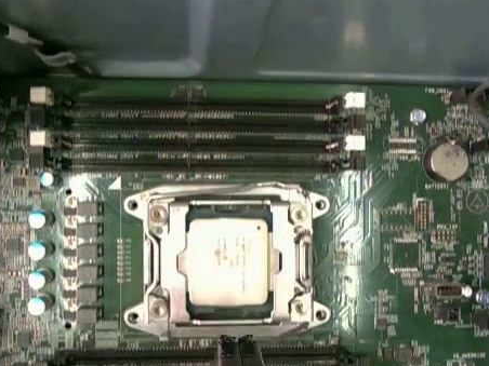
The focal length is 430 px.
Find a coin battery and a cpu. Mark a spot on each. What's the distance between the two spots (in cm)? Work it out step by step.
Coin battery: at (445, 158), depth ≈ 22.0 cm
Cpu: at (228, 260), depth ≈ 21.1 cm
Difference in the image plane ≈ 12.3 cm
Depth difference = 22.0 − 21.1 = 0.9 cm
Total distance = √(difference in the image plane² + depth difference²) = √(12.3² + 0.9²) = 12.3 cm
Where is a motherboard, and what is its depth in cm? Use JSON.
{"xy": [413, 260], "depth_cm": 22.4}
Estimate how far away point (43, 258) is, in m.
0.213
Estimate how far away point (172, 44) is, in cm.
18.6
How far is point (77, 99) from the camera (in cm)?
21.4
